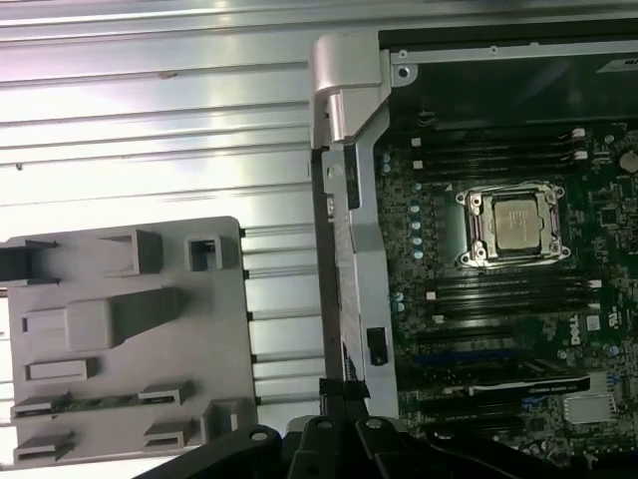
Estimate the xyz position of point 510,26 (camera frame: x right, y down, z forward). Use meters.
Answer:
(0.106, -0.120, 0.213)

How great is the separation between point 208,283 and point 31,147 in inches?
8.56

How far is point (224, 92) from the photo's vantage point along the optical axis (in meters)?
0.380

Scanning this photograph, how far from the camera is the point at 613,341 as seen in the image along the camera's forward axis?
0.359 m

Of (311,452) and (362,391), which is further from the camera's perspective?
(362,391)

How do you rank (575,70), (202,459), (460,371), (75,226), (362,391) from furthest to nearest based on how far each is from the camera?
(75,226) > (460,371) > (575,70) > (362,391) > (202,459)

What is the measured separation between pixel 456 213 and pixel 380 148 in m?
0.091

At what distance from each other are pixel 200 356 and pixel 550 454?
0.331 m

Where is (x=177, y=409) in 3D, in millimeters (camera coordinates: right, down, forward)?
(-128, 150, 359)

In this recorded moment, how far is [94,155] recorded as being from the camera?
0.375 meters

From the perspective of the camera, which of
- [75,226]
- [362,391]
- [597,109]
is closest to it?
[362,391]

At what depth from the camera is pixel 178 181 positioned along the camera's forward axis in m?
0.376

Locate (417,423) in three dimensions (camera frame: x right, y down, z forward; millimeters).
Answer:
(90, 160, 352)

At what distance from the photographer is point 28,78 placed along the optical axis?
1.236ft

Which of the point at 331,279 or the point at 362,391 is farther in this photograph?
the point at 331,279

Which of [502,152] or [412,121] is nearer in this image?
[412,121]

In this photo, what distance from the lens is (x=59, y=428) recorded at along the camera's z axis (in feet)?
1.166

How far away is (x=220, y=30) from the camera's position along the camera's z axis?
38.2 centimetres

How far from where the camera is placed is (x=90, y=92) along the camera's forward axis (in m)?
0.377

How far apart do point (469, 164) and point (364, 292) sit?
0.217 metres

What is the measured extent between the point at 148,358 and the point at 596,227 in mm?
432

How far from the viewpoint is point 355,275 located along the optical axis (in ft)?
0.687

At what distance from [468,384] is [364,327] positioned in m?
0.134
